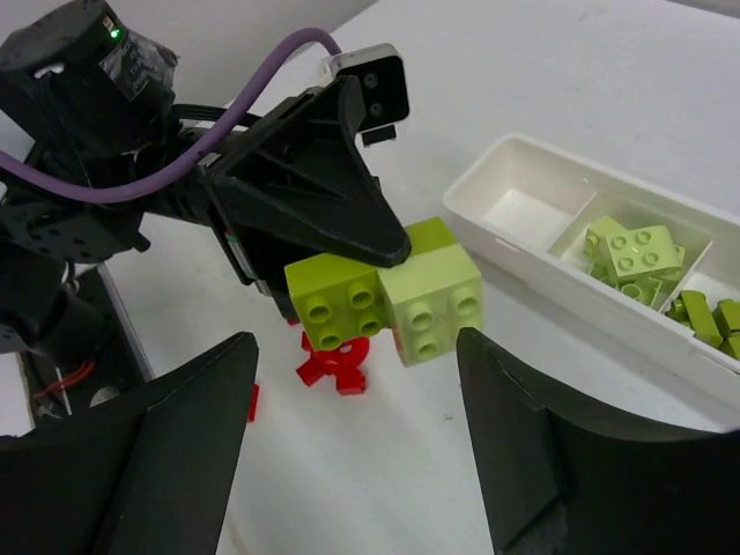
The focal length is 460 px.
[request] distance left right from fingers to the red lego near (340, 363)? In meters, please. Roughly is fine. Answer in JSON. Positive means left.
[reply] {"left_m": 0.02}
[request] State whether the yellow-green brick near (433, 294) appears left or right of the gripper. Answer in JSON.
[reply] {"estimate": "right"}
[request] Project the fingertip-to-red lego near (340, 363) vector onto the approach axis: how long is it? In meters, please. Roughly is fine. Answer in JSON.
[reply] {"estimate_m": 0.11}
